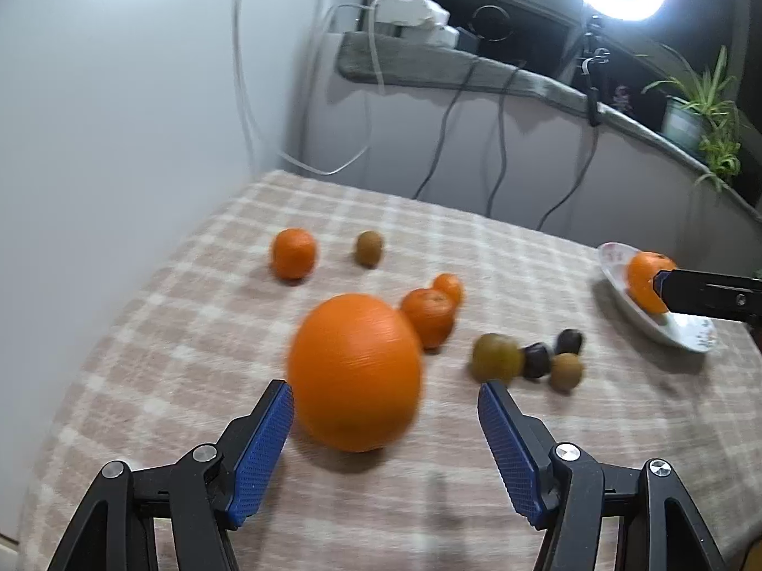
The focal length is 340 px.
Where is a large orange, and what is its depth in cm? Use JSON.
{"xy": [354, 354], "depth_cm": 12.7}
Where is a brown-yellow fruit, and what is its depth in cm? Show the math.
Position in the image: (369, 245)
Edge pixels: (365, 266), (372, 231)
Apparent size = √((372 - 365)² + (266 - 231)²) = 36 px
Actual size ≈ 2.9 cm
Distance from the camera = focal length · actual size / apparent size = 340 · 2.9 / 36 = 27.4 cm
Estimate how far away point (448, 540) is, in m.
0.122
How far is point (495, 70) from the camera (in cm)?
40.8
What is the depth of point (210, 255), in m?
0.248
